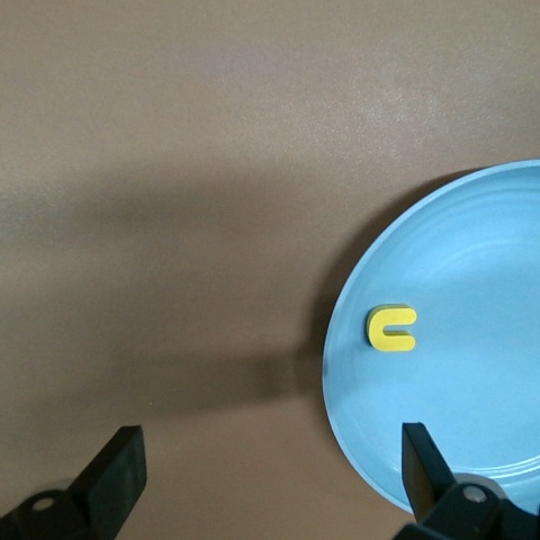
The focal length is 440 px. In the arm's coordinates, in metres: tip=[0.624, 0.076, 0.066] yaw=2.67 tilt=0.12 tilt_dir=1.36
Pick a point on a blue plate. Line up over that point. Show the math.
Blue plate: at (523, 264)
Where the gripper would land: (277, 353)
Gap right in the picture ≈ 0.128 m
Gap up in the picture ≈ 0.047 m
Picture right, in the arm's axes = (cos(yaw), sin(yaw)) = (cos(2.67), sin(2.67)) = (-0.891, 0.454)
Picture up, in the arm's axes = (-sin(yaw), cos(yaw)) = (-0.454, -0.891)
Move = gap right * picture right + gap up * picture up = 0.128 * (-0.891, 0.454) + 0.047 * (-0.454, -0.891) = (-0.135, 0.016) m
New position = tip + move = (0.624, 0.076) + (-0.135, 0.016) = (0.489, 0.092) m
Distance to move = sqrt((-0.135)^2 + 0.016^2) = 0.136 m
Lined up to begin with (within 0.02 m)? 0.136 >= 0.02, so no
